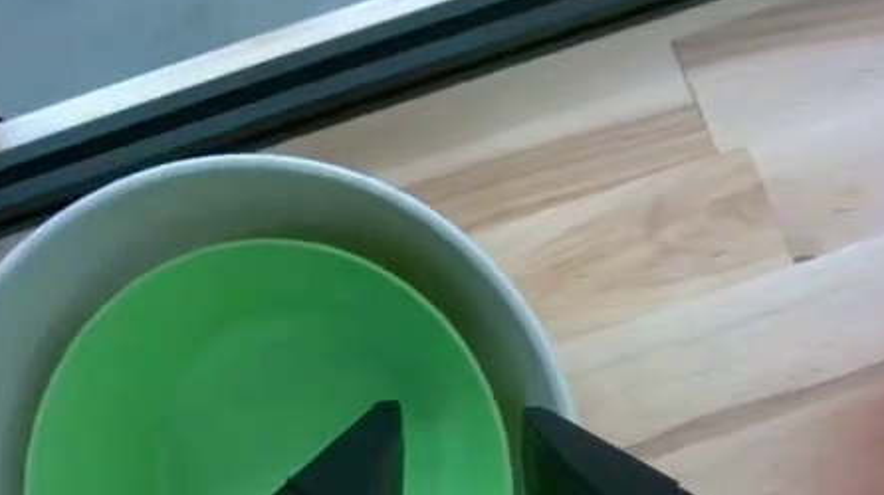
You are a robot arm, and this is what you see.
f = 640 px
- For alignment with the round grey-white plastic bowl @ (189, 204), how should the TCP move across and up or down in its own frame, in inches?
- Left by 2.4 in, up by 1.1 in
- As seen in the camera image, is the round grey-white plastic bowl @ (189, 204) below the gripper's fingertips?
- No
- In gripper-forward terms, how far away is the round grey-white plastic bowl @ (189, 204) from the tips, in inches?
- 2.3 in
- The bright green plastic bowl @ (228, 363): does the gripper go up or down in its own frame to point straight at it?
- Down
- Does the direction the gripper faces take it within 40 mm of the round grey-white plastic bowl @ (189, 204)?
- No
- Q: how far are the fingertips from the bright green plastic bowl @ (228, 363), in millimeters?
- 112 mm
